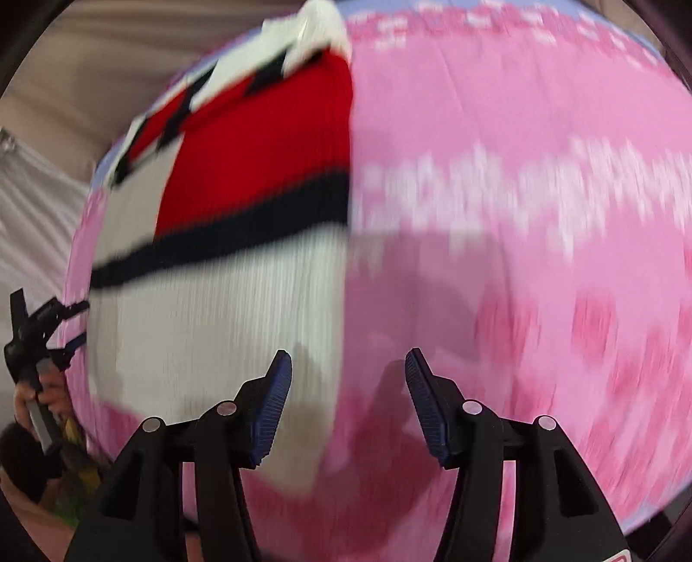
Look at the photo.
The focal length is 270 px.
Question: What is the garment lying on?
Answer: It is lying on a surface covered with a pink patterned cloth, which looks like a bed.

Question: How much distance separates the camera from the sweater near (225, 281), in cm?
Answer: 17.2

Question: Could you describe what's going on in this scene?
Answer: A cream, red and black knitted garment is spread out on a pink cloth with white and darker pink patterns. Two black gripper fingers reach in from the bottom of the view. At the left, a person's hand holds another black gripper-like device.

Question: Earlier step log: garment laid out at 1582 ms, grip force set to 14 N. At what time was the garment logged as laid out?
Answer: It was logged as laid out at 1582 ms.

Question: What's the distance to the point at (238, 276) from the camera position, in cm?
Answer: 16.8

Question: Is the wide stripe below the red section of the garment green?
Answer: No, that stripe is black.

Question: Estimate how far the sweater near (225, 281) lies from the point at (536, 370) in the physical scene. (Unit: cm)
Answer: 19.9

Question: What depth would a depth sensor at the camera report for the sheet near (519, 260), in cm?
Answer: 12.3

